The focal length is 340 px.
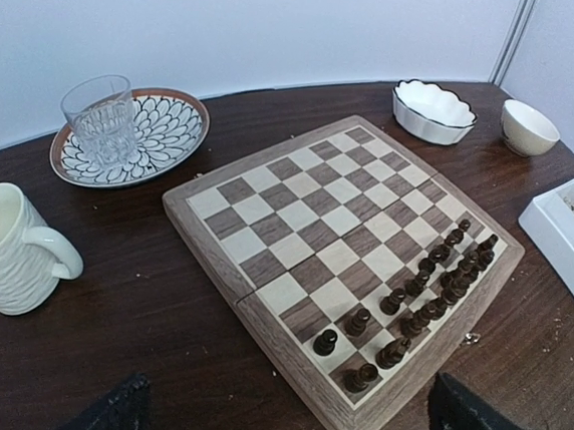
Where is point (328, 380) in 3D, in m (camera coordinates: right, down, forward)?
(0.030, 0.119, 0.222)

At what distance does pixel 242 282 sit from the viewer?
0.269 m

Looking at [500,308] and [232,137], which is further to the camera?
[232,137]

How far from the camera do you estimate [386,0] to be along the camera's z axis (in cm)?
50.2

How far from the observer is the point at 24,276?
227 mm

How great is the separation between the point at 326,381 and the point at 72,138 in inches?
16.34

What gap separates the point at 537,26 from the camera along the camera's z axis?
582 millimetres

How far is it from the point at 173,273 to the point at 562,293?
445 mm

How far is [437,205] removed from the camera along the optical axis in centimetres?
34.8

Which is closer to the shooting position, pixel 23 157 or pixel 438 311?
pixel 438 311

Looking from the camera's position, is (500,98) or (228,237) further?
(500,98)

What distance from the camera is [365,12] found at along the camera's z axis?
0.509 metres

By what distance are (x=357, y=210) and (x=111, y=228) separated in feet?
0.840

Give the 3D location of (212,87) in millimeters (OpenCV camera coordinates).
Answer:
(-123, -209, 520)

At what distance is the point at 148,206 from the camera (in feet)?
1.136

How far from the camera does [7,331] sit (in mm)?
232

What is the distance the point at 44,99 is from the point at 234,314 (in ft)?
1.445

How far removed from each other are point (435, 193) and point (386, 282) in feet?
0.463

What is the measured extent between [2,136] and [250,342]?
520 millimetres

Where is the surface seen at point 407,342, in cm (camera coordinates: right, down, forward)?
(8.2, 8.6, 20.7)

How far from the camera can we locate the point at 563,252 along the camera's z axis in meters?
0.317

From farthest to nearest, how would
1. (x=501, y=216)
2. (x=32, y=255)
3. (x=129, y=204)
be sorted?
(x=501, y=216), (x=129, y=204), (x=32, y=255)

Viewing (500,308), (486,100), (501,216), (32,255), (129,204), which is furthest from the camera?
(486,100)
